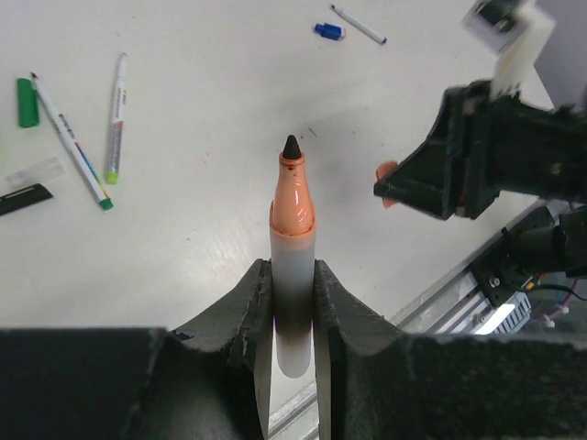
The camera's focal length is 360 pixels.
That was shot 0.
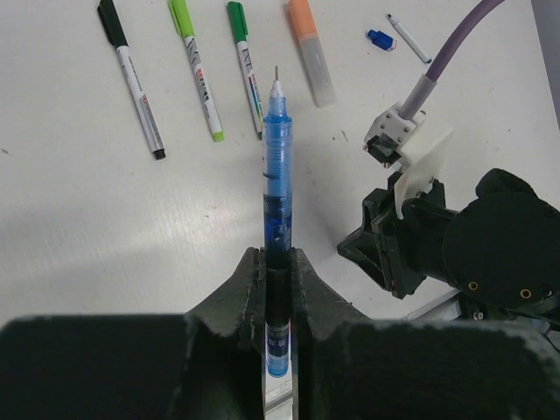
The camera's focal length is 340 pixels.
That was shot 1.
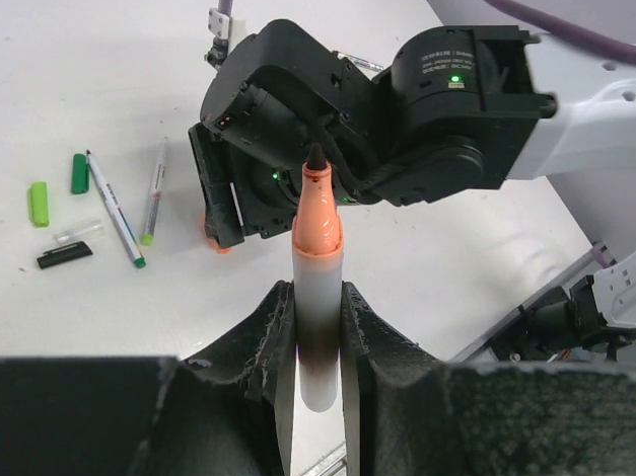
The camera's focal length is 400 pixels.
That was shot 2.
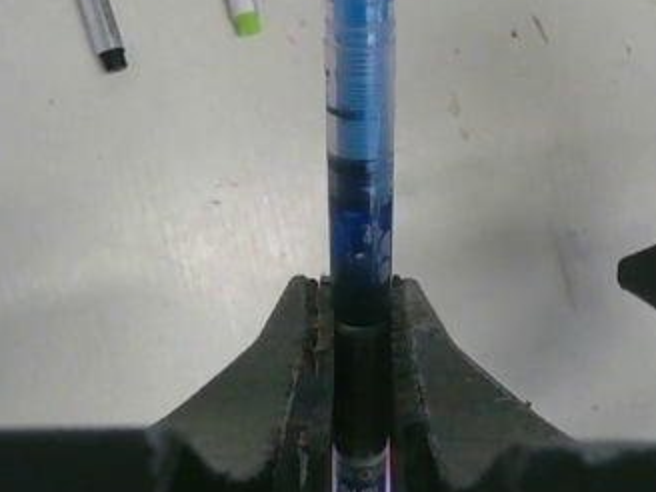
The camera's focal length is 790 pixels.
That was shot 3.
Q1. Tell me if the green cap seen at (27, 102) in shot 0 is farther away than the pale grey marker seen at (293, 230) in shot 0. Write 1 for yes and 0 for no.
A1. 1

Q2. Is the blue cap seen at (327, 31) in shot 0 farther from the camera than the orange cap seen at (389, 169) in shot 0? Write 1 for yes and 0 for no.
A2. 1

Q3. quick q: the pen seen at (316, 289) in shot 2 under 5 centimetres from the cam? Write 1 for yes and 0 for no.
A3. 0

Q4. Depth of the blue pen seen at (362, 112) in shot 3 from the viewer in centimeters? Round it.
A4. 11

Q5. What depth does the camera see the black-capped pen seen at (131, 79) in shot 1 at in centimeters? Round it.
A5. 29

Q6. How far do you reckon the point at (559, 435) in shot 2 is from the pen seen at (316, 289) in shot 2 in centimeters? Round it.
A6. 9

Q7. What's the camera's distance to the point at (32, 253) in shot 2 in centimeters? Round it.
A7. 34

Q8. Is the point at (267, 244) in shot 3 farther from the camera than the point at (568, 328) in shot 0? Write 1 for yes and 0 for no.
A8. 0

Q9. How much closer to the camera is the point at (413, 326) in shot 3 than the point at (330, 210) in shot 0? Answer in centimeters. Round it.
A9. 29

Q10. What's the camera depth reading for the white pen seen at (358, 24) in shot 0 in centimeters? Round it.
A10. 47

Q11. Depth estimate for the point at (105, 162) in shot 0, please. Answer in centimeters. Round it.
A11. 32

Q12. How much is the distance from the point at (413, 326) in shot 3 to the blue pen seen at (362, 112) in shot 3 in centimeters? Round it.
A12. 3

